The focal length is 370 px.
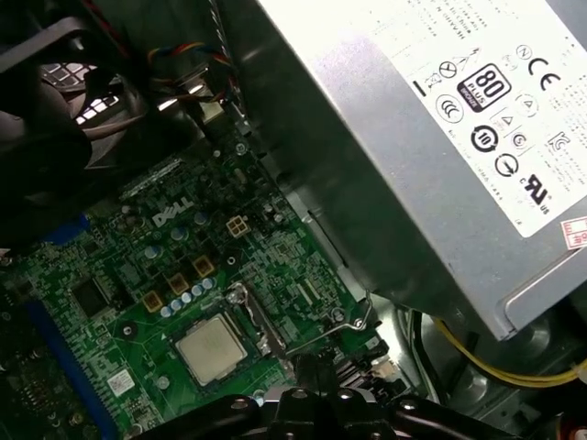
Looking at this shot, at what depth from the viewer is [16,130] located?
0.371 ft

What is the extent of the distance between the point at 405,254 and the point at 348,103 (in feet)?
0.155

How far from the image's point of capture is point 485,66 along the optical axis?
8.9cm

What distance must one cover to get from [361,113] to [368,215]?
0.041m

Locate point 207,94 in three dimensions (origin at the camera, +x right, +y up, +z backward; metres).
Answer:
(-0.047, 0.073, -0.203)

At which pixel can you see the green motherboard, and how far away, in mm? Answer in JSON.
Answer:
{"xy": [137, 275], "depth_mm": 221}

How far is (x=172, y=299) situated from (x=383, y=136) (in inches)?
6.89

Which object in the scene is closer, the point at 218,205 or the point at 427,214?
the point at 427,214

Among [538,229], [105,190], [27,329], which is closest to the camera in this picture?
[538,229]

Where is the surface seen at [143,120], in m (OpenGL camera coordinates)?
(-0.063, 0.044, -0.152)

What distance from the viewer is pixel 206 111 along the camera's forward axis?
0.204m

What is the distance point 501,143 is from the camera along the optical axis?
87 mm

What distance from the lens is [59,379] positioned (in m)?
0.196

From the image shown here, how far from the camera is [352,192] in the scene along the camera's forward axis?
0.120 m

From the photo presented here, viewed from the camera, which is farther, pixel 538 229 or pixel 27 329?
pixel 27 329

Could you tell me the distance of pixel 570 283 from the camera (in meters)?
0.084

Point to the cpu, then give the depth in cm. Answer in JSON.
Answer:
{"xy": [211, 349], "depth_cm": 21.1}

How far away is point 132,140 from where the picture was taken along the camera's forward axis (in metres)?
0.162

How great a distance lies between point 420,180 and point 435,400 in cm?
17.6
